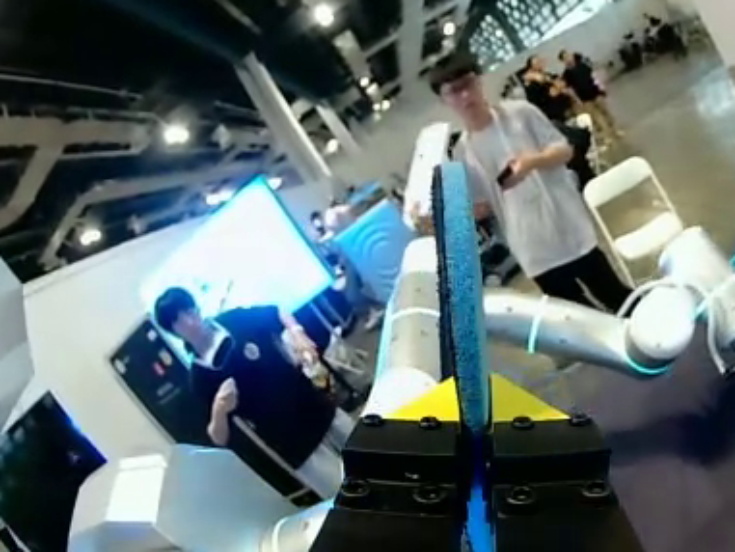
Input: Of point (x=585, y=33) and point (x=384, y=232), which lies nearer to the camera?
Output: point (x=384, y=232)
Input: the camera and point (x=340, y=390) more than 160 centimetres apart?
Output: yep
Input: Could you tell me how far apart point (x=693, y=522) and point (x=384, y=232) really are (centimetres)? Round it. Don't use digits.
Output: three hundred five centimetres
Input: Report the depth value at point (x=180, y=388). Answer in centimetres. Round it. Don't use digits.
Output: two hundred fifty-two centimetres
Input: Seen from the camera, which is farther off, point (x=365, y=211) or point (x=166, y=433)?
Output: point (x=365, y=211)
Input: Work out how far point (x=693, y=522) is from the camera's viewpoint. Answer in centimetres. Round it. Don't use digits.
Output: forty-three centimetres
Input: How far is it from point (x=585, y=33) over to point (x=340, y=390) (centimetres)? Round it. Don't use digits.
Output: six hundred ninety centimetres
